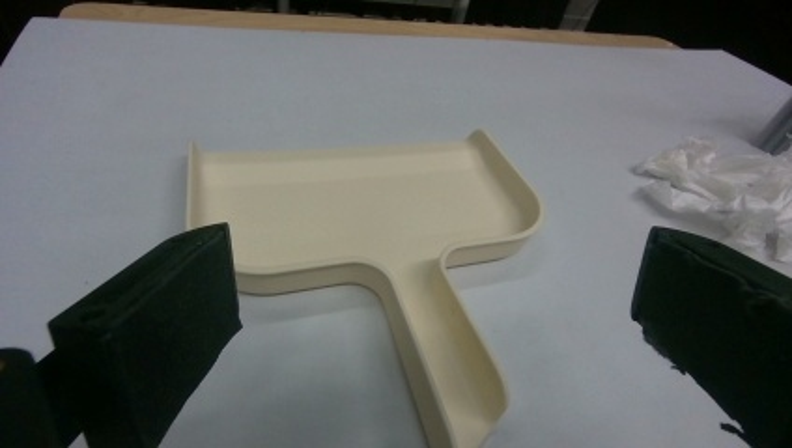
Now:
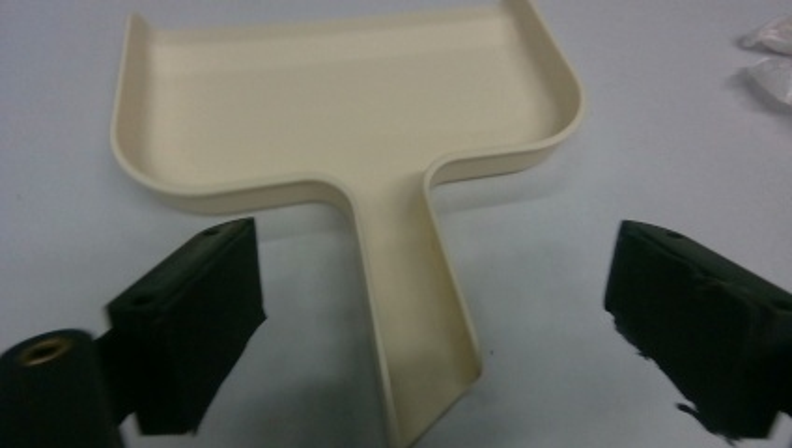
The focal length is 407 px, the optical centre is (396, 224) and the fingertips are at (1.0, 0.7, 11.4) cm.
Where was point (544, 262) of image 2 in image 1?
[534, 326]
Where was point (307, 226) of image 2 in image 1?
[347, 303]
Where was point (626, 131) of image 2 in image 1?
[573, 229]
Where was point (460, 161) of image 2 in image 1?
[462, 248]
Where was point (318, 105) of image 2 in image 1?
[344, 208]
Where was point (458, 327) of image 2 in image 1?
[483, 369]
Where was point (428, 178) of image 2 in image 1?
[444, 259]
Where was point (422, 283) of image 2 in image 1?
[447, 341]
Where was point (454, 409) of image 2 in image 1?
[487, 444]
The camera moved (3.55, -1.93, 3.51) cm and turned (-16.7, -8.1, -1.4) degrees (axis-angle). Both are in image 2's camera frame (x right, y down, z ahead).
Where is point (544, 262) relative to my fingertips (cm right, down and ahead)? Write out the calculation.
Same point in image 1: (534, 326)
Lens distortion: small
Without the rotation = (534, 326) rotated by (16.7, 8.1, 1.4) degrees = (595, 212)
Disparity in x = 595 − 544 = 51 px
Pixels from centre = 595 − 396 = 199 px
Depth = (focal length × move right − pixels from centre × move ahead) / disparity = (407 × 3.55 − 199 × 3.51) / 51 = (1444.85 − 698.49) / 51 = 746.36 / 51 = 14.6 cm
Right of the camera = (x − centre x) × depth / focal length = (544 − 396) × 14.6 / 407 = 5.3 cm
Down from the camera = (y − centre y) × depth / focal length = (262 − 224) × 14.6 / 407 = 1.4 cm
Offset = (right, down, depth) − fingertips = (5.3, 1.4, 14.6) − (1.0, 0.7, 11.4) = (4.3, 0.7, 3.2) cm
Between the fingers? no
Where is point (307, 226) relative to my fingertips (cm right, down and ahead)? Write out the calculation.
Same point in image 1: (347, 303)
Lens distortion: small
Without the rotation = (347, 303) rotated by (16.7, 8.1, 1.4) degrees = (405, 182)
Disparity in x = 405 − 307 = 98 px
Pixels from centre = 405 − 396 = 9 px
Depth = (focal length × move right − pixels from centre × move ahead) / disparity = (407 × 3.55 − 9 × 3.51) / 98 = (1444.85 − 31.59) / 98 = 1413.26 / 98 = 14.4 cm
Right of the camera = (x − centre x) × depth / focal length = (307 − 396) × 14.4 / 407 = -3.1 cm
Down from the camera = (y − centre y) × depth / focal length = (226 − 224) × 14.4 / 407 = 0.1 cm
Offset = (right, down, depth) − fingertips = (-3.1, 0.1, 14.4) − (1.0, 0.7, 11.4) = (-4.1, -0.6, 3.0) cm
Between the fingers? no
